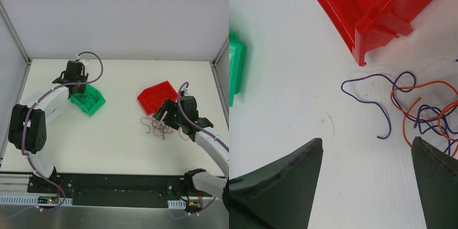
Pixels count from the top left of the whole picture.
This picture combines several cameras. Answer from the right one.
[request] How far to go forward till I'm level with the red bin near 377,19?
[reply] About 7.1 cm.
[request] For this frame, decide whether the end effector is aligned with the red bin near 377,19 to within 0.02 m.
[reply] No.
